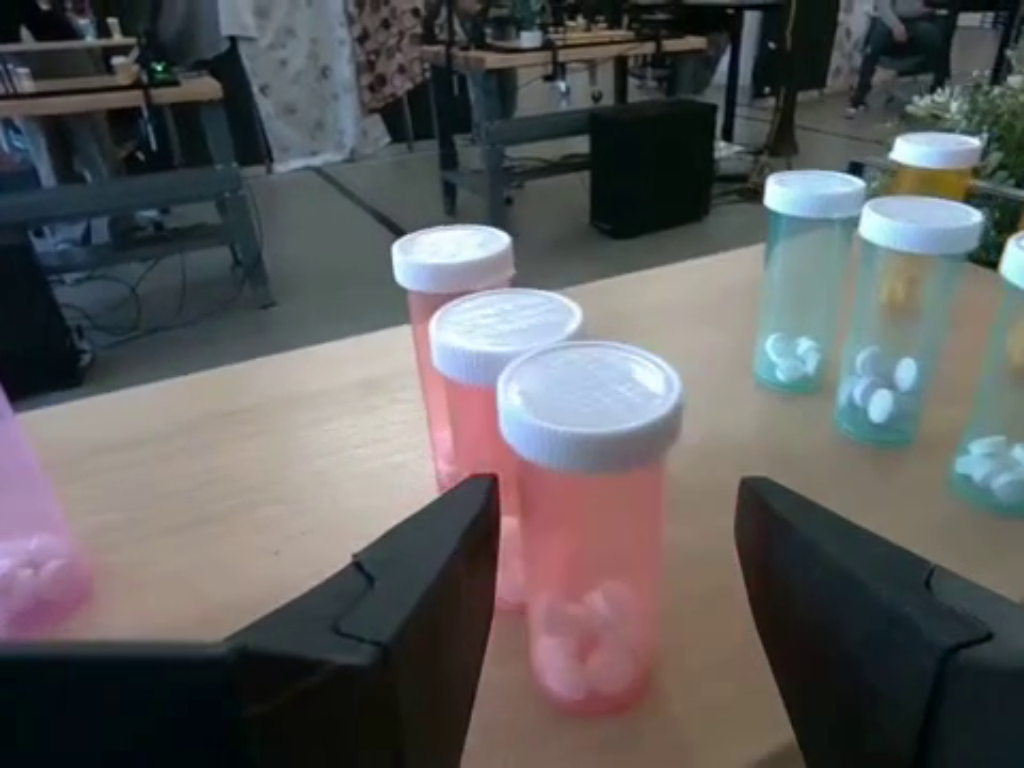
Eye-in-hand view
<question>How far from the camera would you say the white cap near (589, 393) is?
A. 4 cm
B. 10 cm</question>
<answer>B</answer>
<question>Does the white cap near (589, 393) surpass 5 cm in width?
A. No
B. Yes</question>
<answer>A</answer>
